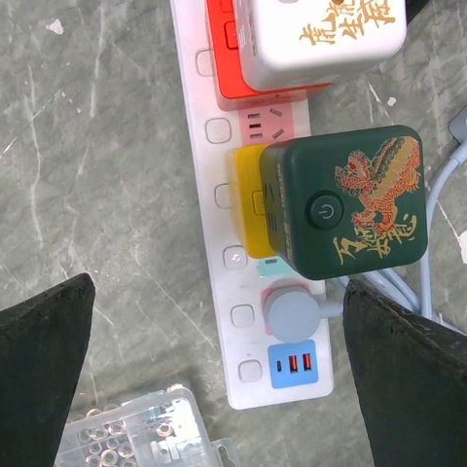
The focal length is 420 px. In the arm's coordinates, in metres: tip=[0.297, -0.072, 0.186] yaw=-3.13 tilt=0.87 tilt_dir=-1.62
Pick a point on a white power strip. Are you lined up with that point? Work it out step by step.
White power strip: at (237, 284)
Spot straight below the gripper: (212, 258)
Gap right in the image ≈ 0.018 m
Gap up in the image ≈ -0.018 m
Image right, in the arm's axes = (cos(yaw), sin(yaw)) = (cos(-3.13), sin(-3.13)) = (-1.000, -0.012)
Image up, in the arm's axes = (-sin(yaw), cos(yaw)) = (0.012, -1.000)
Move = gap right × image right + gap up × image up = 0.018 × (-1.000, -0.012) + (-0.018) × (0.012, -1.000) = (-0.018, 0.018) m
Target = tip + move = (0.297, -0.072) + (-0.018, 0.018) = (0.279, -0.054) m
Length of the move = √((-0.018)² + 0.018²) = 0.025 m
Lined up (within 0.02 m)? 0.025 ≥ 0.02, so no
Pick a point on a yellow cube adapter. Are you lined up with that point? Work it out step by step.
Yellow cube adapter: at (243, 158)
Spot straight below the gripper: (212, 258)
Gap right in the image ≈ 0.015 m
Gap up in the image ≈ 0.056 m
Image right, in the arm's axes = (cos(yaw), sin(yaw)) = (cos(-3.13), sin(-3.13)) = (-1.000, -0.012)
Image up, in the arm's axes = (-sin(yaw), cos(yaw)) = (0.012, -1.000)
Move = gap right × image right + gap up × image up = 0.015 × (-1.000, -0.012) + 0.056 × (0.012, -1.000) = (-0.014, -0.056) m
Target = tip + move = (0.297, -0.072) + (-0.014, -0.056) = (0.283, -0.128) m
Length of the move = √((-0.014)² + (-0.056)²) = 0.058 m
Lined up (within 0.02 m)? 0.058 ≥ 0.02, so no
